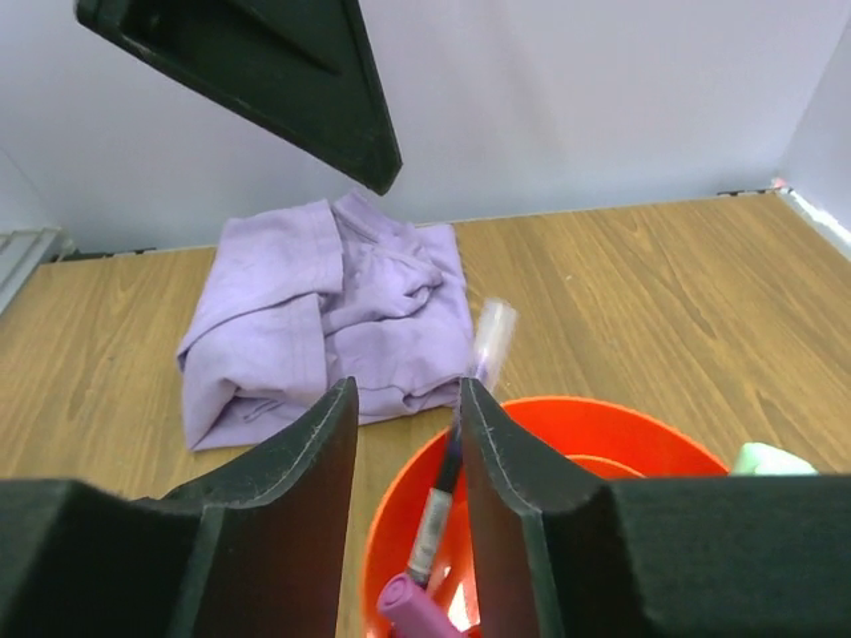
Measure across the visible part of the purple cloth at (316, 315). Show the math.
Physical size: about 20.2 cm
Endpoints: (184, 339), (464, 289)
Apparent size = sqrt((464 - 184)^2 + (339 - 289)^2) = 284 px
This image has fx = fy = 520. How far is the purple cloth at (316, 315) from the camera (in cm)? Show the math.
Distance from the camera = focal length * physical size / apparent size = 520 * 20.2 / 284 = 37.0 cm
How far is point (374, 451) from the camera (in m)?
0.320
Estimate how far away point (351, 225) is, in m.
0.443
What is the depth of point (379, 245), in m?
0.435
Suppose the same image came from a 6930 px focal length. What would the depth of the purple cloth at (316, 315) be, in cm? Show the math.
Distance from the camera = focal length * physical size / apparent size = 6930 * 20.2 / 284 = 492.9 cm
